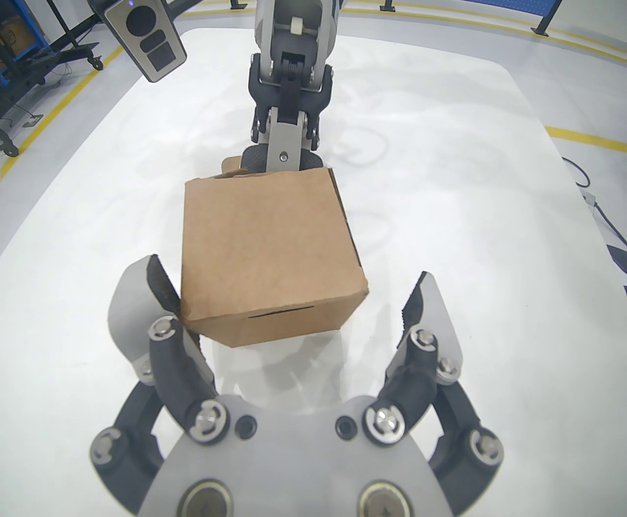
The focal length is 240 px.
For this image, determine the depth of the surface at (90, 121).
About 1.314 meters.
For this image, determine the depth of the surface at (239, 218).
About 0.117 meters.
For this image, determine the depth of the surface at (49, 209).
About 0.219 meters.
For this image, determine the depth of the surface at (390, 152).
About 0.263 meters.
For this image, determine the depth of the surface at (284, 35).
About 0.121 meters.
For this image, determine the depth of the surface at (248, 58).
About 0.352 meters.
